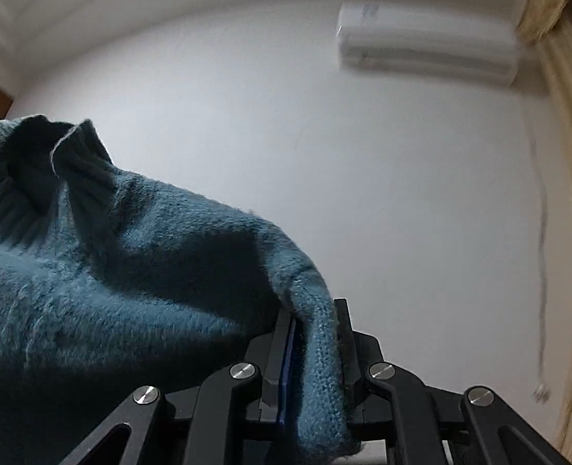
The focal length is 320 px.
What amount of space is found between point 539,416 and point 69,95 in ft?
11.361

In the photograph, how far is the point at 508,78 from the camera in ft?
3.166

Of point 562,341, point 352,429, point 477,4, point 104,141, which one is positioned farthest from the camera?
point 104,141

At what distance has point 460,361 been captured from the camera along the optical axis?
90.4 centimetres

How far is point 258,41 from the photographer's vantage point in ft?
4.807

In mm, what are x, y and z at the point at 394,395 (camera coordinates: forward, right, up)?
(67, 26, -40)

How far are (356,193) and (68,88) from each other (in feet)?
8.186

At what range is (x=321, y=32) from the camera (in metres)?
1.372

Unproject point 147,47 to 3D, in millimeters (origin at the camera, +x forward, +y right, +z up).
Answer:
(1752, -993, 1253)

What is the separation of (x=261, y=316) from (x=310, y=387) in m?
0.044

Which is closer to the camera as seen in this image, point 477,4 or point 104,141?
point 477,4

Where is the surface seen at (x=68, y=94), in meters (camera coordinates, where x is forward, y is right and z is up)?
(1.933, -1.812, 1.085)

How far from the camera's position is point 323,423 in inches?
2.65

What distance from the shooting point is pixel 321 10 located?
56.00 inches

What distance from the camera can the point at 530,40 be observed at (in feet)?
3.090

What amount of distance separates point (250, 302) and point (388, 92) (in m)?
1.301

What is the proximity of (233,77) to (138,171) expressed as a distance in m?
0.661

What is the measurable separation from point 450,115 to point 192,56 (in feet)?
4.680

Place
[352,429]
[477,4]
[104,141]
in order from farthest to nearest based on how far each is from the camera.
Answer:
[104,141] → [477,4] → [352,429]

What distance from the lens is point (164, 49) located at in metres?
1.680

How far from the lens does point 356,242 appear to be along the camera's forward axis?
3.577 feet

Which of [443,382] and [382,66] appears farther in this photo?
[382,66]

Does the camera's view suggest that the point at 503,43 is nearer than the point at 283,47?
Yes
